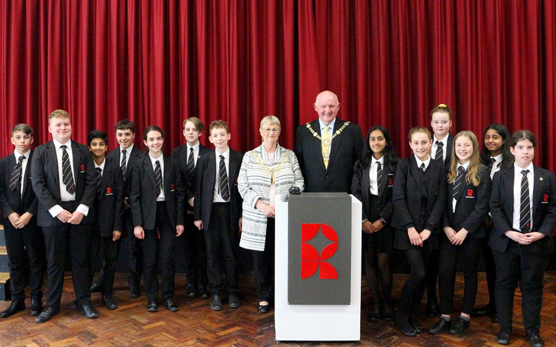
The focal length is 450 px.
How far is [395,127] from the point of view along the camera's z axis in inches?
174

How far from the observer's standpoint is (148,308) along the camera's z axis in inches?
131

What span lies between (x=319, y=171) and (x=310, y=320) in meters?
1.17

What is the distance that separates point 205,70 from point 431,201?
258cm

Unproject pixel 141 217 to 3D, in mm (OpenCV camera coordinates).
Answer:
(-1001, 325, 3295)

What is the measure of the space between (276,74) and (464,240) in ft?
7.94

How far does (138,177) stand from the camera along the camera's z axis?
3.32 m

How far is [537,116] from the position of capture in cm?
432

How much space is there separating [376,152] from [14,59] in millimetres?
3762

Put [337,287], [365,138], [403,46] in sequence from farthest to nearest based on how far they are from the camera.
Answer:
[403,46], [365,138], [337,287]

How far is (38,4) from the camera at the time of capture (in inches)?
181

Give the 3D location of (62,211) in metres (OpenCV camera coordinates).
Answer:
(-1.46, 0.25, 3.06)

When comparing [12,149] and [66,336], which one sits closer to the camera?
[66,336]

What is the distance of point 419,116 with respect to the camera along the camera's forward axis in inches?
171

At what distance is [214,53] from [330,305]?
276 cm

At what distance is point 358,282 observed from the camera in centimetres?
274

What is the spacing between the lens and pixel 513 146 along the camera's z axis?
273 centimetres

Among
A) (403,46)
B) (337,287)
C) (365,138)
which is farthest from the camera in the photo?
(403,46)

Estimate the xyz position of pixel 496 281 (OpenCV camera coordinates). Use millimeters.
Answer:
(1349, 668, 2777)

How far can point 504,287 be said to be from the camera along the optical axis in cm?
274

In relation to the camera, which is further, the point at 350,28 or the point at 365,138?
the point at 350,28

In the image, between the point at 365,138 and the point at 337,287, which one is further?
the point at 365,138

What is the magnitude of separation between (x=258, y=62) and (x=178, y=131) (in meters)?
1.04
